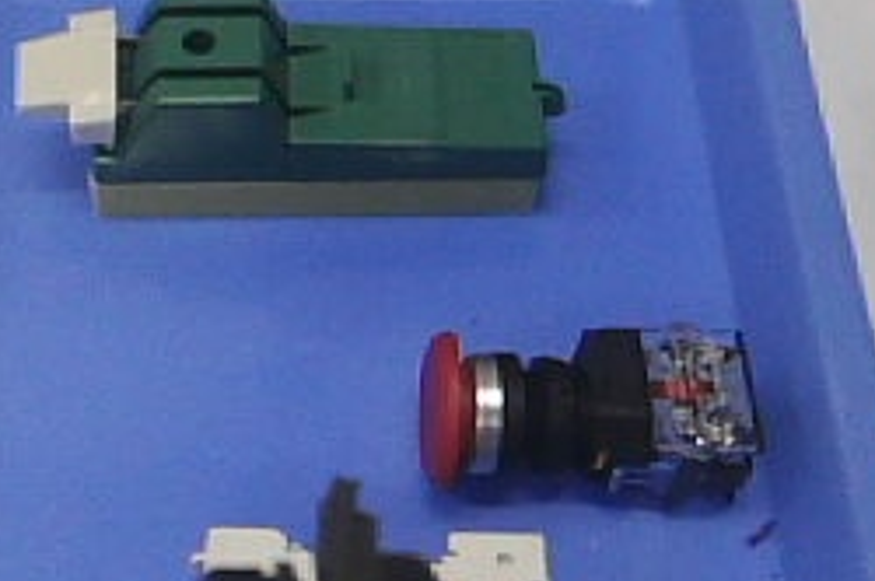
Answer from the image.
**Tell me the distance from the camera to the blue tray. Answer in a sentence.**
I'd say 42.7 cm.

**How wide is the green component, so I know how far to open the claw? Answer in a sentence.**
I'd say 4.9 cm.

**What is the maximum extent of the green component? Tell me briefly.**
close to 11.5 cm

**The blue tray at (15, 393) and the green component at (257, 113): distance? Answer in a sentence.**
My estimate is 9.2 cm.

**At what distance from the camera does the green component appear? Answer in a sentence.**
I'd estimate 42.6 cm.

